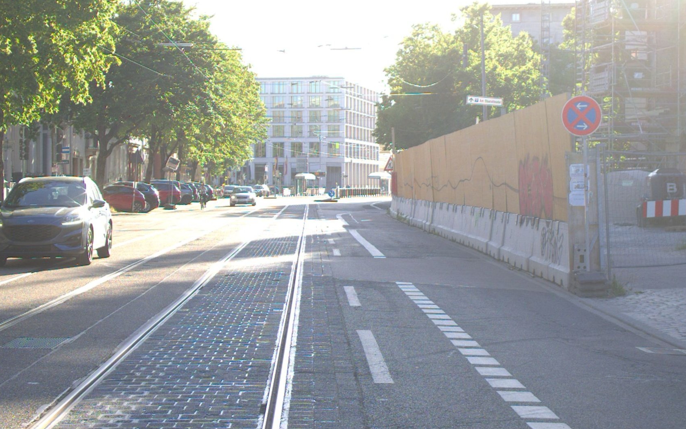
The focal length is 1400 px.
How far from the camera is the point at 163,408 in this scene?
9282 millimetres

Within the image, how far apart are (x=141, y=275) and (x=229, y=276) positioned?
1.44 meters

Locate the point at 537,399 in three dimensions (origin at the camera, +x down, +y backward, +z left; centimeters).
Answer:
(132, -1006, -140)

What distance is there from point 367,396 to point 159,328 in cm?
506

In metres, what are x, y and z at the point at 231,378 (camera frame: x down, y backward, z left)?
(1.25, -10.76, 0.86)

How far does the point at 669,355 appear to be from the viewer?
44.6ft

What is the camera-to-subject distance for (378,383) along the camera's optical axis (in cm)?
1067

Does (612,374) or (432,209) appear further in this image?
(432,209)

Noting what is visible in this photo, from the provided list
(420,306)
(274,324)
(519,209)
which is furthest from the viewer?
(519,209)

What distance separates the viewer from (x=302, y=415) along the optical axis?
9184 mm

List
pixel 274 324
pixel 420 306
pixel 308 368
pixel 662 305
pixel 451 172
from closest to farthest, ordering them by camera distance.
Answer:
pixel 308 368 < pixel 274 324 < pixel 420 306 < pixel 662 305 < pixel 451 172

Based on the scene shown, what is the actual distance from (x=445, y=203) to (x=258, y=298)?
89.6 ft

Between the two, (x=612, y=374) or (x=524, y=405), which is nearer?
(x=524, y=405)

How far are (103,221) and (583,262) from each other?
947 centimetres

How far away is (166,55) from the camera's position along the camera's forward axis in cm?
6979

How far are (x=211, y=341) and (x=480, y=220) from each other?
23152mm

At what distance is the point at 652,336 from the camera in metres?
15.7

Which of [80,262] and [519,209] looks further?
[519,209]

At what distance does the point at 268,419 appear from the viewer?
356 inches

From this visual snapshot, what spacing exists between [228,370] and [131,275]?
1150cm

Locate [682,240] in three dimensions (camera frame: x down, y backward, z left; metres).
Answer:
(0.66, -35.19, -8.54)

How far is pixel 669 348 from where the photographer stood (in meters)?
14.7

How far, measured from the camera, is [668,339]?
15635 mm
